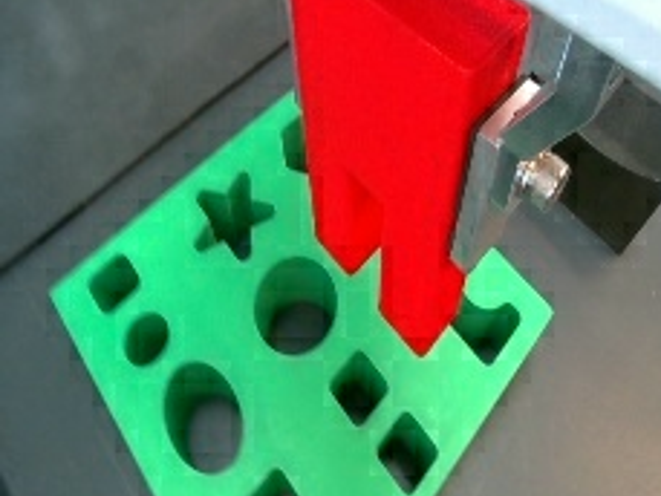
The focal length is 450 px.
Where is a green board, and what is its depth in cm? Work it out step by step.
Pixel: (191, 307)
Endpoints: (110, 243), (436, 491)
Apparent size = sqrt((436 - 110)^2 + (491 - 243)^2) = 410 px
Actual size: about 23.8 cm
Distance from the camera = focal length * actual size / apparent size = 450 * 23.8 / 410 = 26.1 cm
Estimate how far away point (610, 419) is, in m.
0.318
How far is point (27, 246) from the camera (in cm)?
34.8
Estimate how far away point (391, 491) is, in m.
0.246
